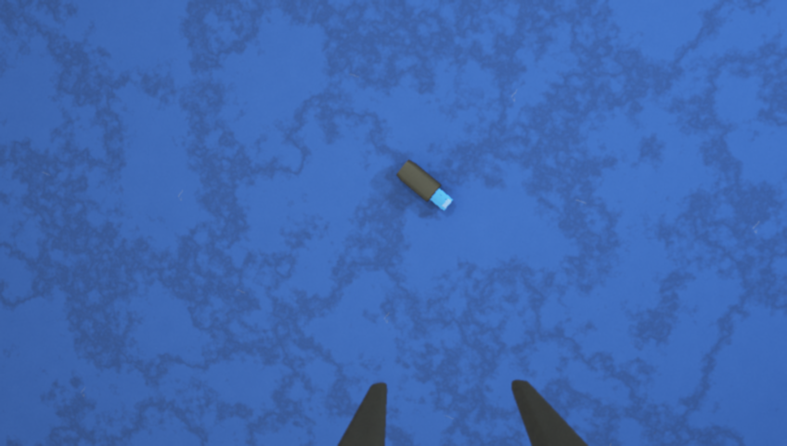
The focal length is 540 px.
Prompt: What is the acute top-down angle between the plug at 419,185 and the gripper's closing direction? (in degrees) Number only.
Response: 41

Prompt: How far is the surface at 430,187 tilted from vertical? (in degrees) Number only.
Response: 88

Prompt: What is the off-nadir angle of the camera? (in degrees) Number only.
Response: 9

